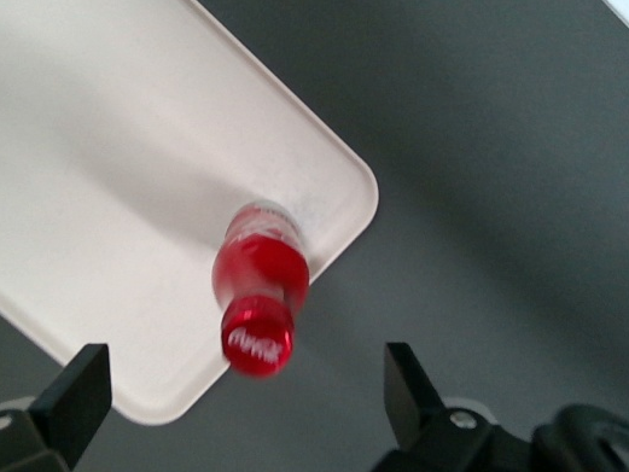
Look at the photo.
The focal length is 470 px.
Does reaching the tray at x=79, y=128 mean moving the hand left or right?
Left
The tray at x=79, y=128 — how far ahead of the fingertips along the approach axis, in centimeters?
19.2 cm
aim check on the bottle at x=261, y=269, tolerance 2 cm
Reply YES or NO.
YES
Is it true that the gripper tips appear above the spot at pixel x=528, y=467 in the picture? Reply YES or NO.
YES
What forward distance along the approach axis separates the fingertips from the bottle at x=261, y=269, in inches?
2.6 in
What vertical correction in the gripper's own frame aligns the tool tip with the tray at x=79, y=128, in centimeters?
7.6 cm up
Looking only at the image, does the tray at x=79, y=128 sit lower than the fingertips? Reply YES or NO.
NO
